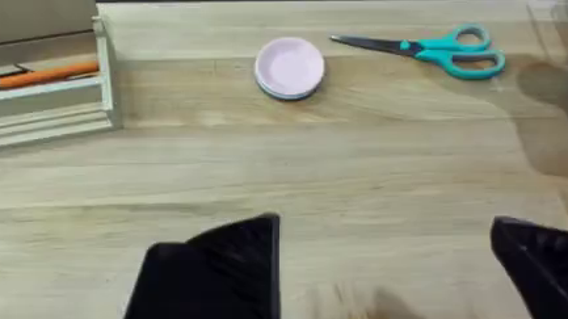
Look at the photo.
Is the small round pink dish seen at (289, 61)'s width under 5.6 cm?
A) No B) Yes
A
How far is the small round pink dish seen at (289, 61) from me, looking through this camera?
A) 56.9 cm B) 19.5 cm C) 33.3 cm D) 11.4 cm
A
